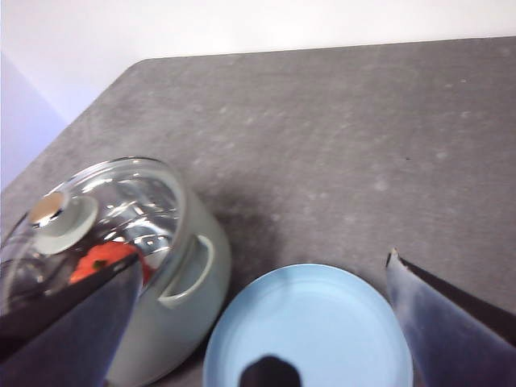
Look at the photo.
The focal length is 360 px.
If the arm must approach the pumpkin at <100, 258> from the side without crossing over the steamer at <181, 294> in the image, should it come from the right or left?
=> Left.
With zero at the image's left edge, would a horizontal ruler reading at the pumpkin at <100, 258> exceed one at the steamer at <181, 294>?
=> No.
